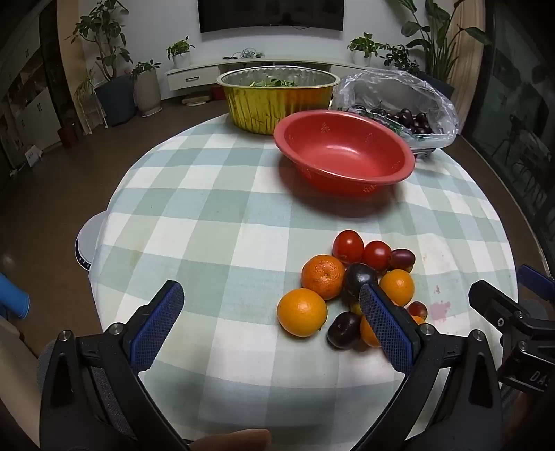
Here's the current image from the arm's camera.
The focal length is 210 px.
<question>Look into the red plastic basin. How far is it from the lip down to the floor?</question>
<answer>56 millimeters</answer>
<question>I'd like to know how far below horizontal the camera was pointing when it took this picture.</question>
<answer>52°</answer>
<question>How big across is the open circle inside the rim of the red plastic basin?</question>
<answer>178 millimeters</answer>
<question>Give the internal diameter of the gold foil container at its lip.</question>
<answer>224 millimeters</answer>
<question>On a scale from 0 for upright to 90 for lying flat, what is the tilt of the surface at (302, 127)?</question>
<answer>21°</answer>
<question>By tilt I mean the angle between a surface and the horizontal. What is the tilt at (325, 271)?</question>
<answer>12°</answer>
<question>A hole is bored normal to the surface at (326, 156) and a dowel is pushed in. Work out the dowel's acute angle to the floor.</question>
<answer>87°</answer>
